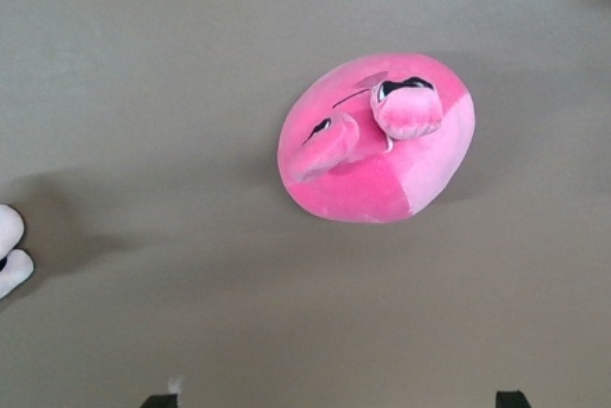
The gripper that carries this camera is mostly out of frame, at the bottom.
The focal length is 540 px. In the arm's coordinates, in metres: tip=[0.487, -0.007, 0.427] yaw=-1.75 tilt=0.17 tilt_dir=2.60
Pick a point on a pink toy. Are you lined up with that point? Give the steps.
Pink toy: at (377, 134)
Where the gripper would land: (377, 185)
Gap right in the picture ≈ 0.001 m
Gap up in the picture ≈ 0.043 m
Picture right, in the arm's axes = (cos(yaw), sin(yaw)) = (cos(-1.75), sin(-1.75)) = (-0.178, -0.984)
Picture up, in the arm's axes = (-sin(yaw), cos(yaw)) = (0.984, -0.178)
Move = gap right × picture right + gap up × picture up = 0.001 × (-0.178, -0.984) + 0.043 × (0.984, -0.178) = (0.042, -0.009) m
Goal = tip + move = (0.487, -0.007) + (0.042, -0.009) = (0.529, -0.016) m
Distance to move = √(0.042² + (-0.009)²) = 0.043 m
Lined up (within 0.02 m)? 0.043 ≥ 0.02, so no
